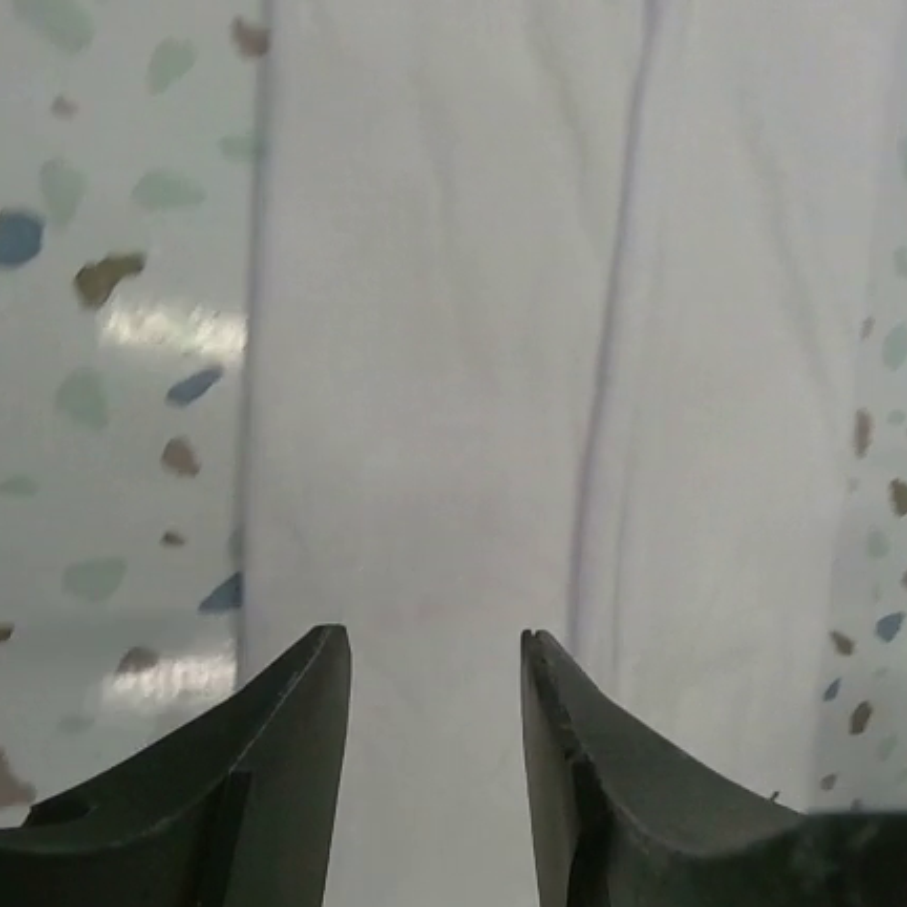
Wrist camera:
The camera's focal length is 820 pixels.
Q1. left or right for the white fabric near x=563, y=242
A1. Looks like right.

Q2. In gripper-forward terms, how far away is the white fabric from the tips?
A2. That'd be 16.0 cm.

